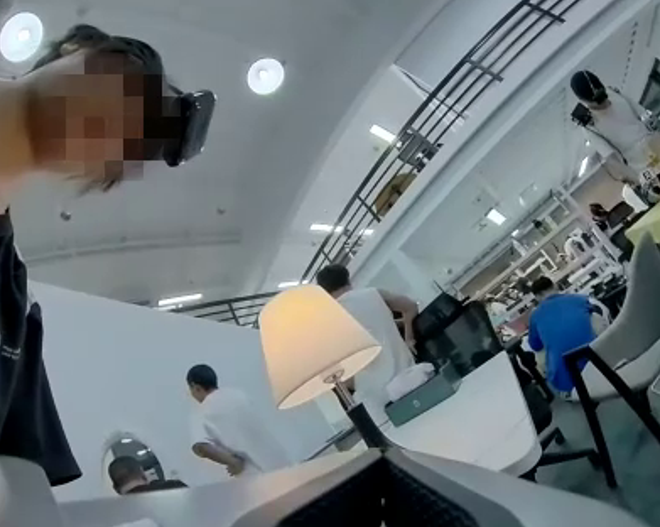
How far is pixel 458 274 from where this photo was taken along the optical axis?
10.674 ft

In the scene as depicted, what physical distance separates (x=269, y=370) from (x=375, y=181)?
403.6cm

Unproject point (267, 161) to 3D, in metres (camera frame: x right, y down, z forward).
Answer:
(-1.152, -1.852, 4.762)

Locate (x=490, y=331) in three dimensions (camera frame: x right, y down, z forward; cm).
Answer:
(83.2, 33.3, 112.4)

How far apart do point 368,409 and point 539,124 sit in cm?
369.2

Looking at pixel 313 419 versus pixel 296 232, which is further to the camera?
pixel 296 232

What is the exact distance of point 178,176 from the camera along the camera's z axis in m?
4.401

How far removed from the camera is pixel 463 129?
2.673m

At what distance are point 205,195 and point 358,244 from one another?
9.966ft

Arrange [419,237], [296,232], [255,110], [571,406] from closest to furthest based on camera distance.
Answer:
[571,406] < [419,237] < [255,110] < [296,232]

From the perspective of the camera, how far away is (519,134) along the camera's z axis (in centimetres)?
247.1

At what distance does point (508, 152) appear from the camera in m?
2.732

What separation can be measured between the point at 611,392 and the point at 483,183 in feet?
11.222

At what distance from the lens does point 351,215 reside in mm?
4325

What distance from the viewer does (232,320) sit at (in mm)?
4465

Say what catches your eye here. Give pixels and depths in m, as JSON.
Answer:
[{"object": "lamp", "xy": [321, 347], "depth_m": 0.355}]

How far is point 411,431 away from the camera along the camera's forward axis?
1.640ft

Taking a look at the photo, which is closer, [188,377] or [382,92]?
[188,377]
